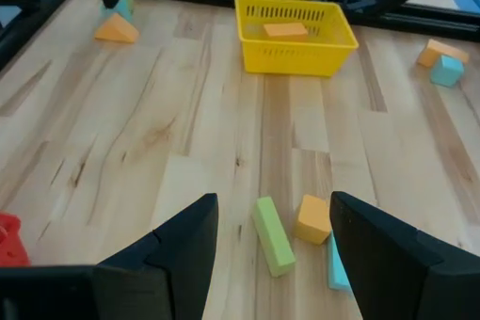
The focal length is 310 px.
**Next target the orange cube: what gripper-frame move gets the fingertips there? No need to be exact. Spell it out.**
Right two inches, down three inches and forward five inches.

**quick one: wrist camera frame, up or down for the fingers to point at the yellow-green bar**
Down.

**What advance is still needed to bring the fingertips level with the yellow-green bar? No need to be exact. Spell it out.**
Five inches.

